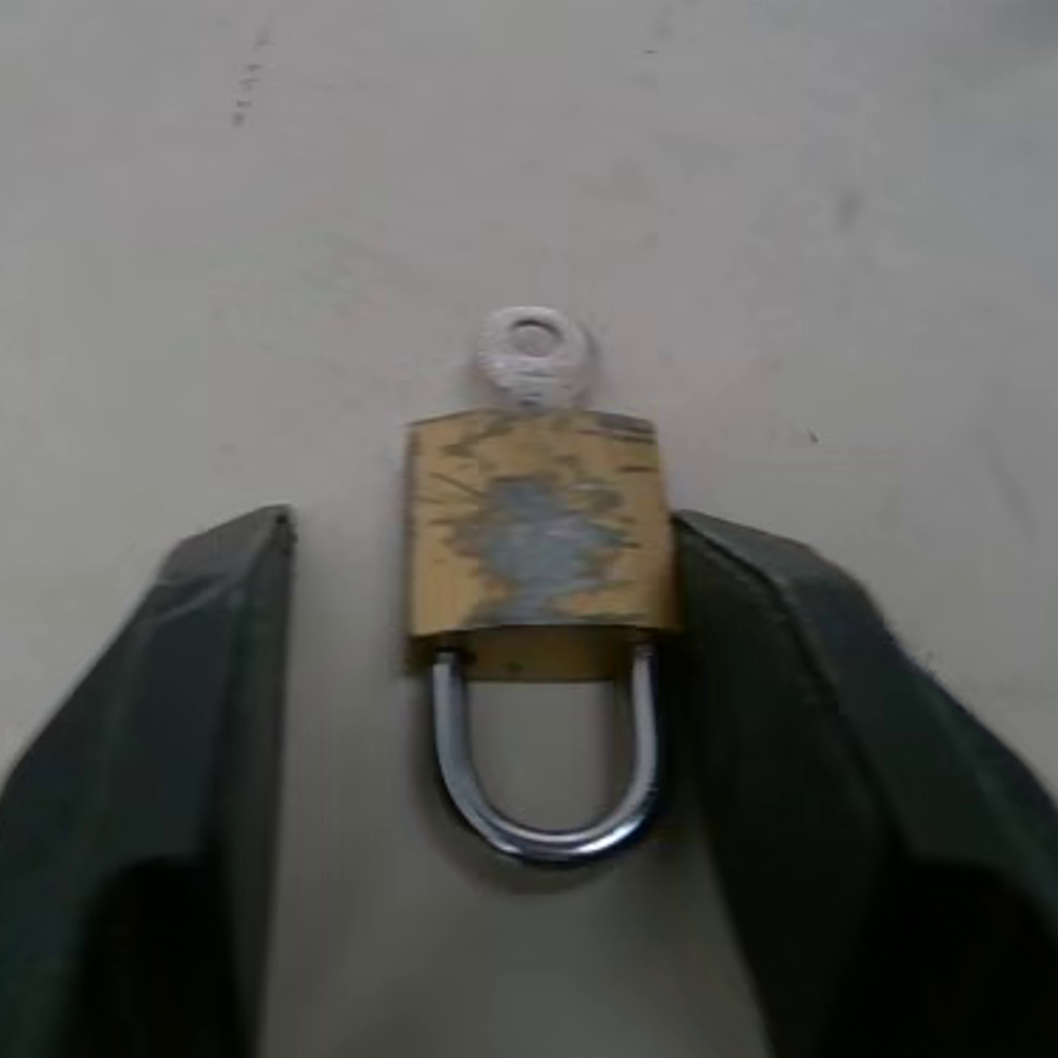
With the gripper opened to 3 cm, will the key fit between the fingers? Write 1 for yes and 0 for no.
1
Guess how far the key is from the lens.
11.4 cm
